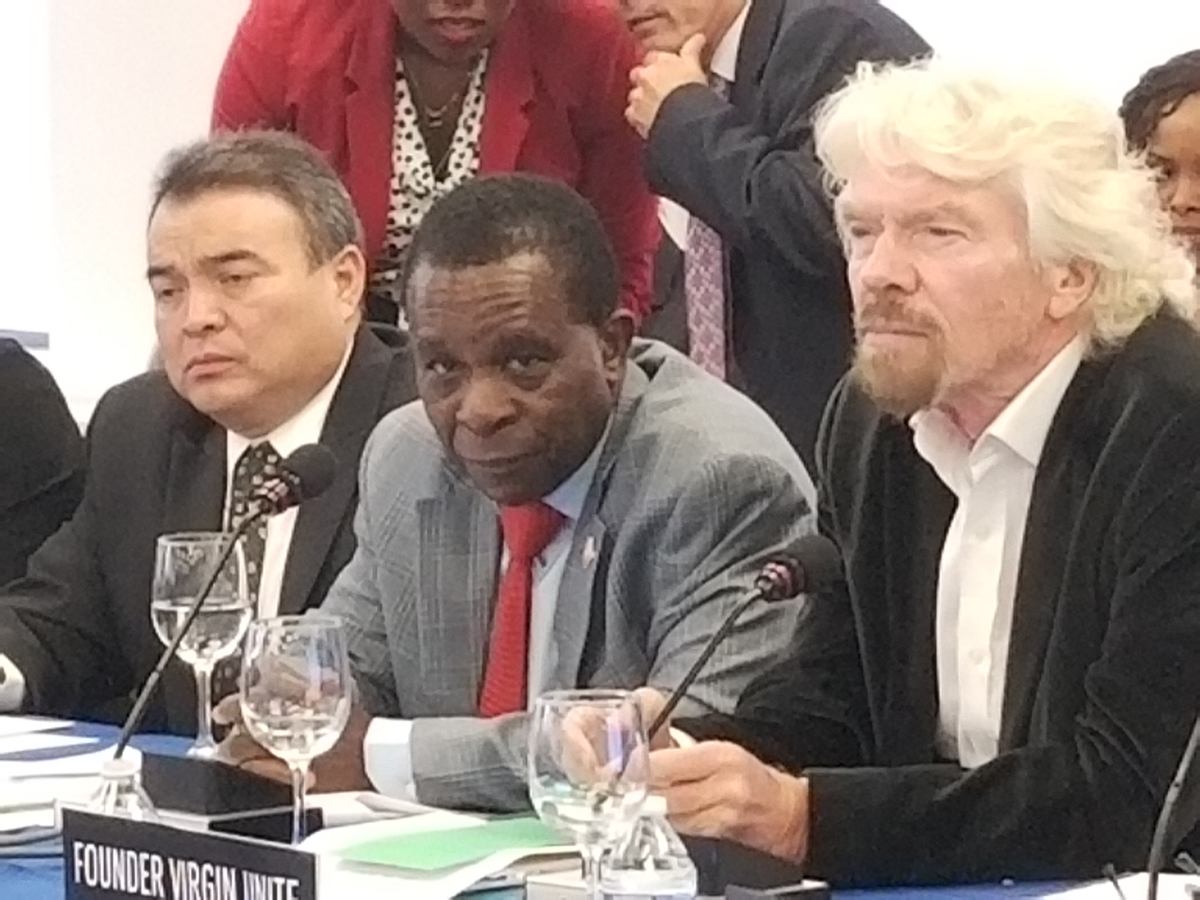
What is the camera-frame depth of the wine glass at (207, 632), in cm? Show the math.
Opposite edges: (201, 532), (201, 757)
True size parallel to the image plane ~ 18.7 cm
Size in pixels = 757 - 532 = 225 px
Focal length ~ 900 px
Depth = focal length * true size / size in pixels = 900 * 18.7 / 225 = 74.8 cm
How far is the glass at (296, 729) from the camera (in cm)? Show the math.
Opposite edges: (296, 616), (296, 845)
True size parallel to the image plane ~ 17.2 cm
Size in pixels = 845 - 616 = 229 px
Depth = focal length * true size / size in pixels = 900 * 17.2 / 229 = 67.6 cm
